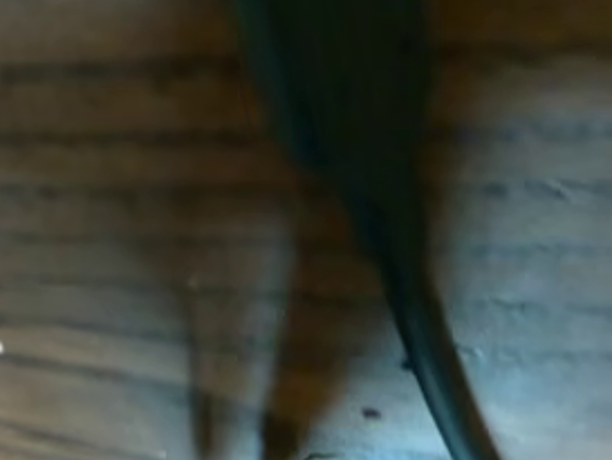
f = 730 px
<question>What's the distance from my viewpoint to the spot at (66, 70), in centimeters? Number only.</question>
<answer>6.7</answer>
